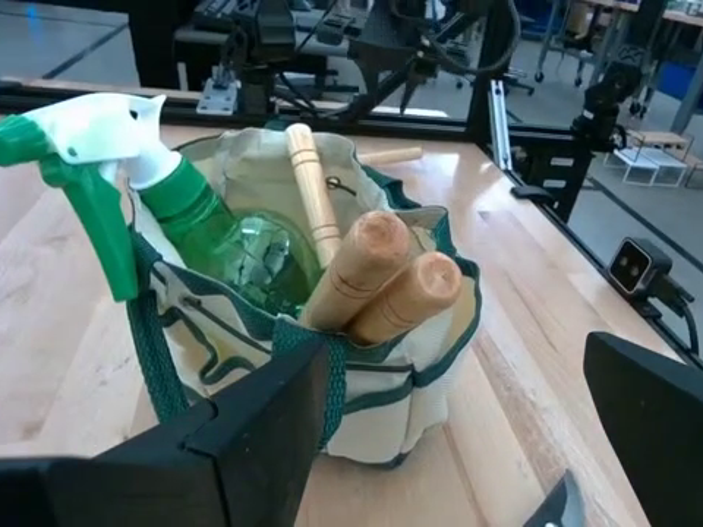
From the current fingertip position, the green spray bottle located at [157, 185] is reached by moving 12 centimeters left, 2 centimeters up and 11 centimeters forward.
